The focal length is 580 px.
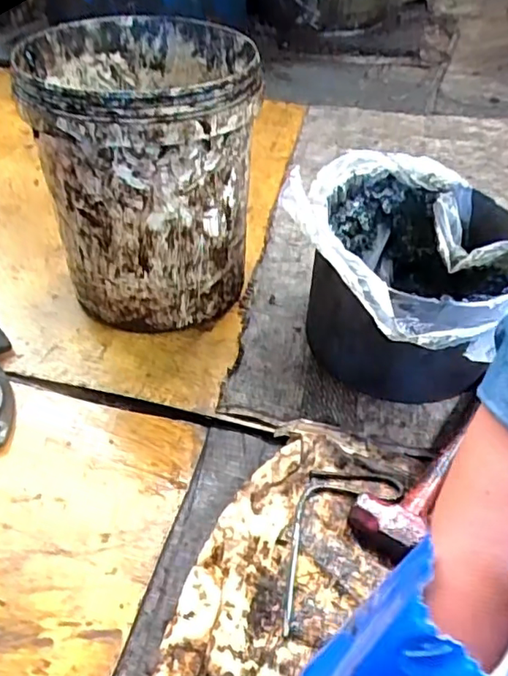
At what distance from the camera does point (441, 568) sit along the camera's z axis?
26.7cm

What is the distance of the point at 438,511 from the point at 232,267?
57.5 cm

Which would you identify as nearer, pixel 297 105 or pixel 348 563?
pixel 348 563

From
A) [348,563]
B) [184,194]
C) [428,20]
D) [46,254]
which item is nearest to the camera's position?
[348,563]

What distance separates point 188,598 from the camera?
54.2 centimetres

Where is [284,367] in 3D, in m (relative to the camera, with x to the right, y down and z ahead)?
(0.041, 0.040, 0.776)

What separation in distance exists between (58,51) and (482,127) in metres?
0.775

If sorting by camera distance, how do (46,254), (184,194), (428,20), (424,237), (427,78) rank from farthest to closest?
(428,20)
(427,78)
(46,254)
(424,237)
(184,194)

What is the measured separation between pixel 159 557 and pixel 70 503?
0.131m

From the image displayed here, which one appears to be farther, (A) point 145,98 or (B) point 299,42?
(B) point 299,42

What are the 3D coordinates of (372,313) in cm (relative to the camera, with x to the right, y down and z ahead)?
(12.5, -2.6, 61.3)

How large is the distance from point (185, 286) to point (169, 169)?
0.550ft

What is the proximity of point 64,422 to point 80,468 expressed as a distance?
0.253 feet

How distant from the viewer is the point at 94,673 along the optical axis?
0.525 m

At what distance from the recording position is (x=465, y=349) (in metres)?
0.642

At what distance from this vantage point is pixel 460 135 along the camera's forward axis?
1105mm

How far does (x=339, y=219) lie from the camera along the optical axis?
766 millimetres

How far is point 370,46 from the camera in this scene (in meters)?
1.324

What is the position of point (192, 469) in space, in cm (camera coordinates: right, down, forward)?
(-7.3, 15.6, 68.1)

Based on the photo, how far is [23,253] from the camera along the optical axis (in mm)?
998

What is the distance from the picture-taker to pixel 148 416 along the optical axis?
730 mm

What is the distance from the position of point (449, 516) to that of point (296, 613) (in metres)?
0.337

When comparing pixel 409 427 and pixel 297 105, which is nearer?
pixel 409 427
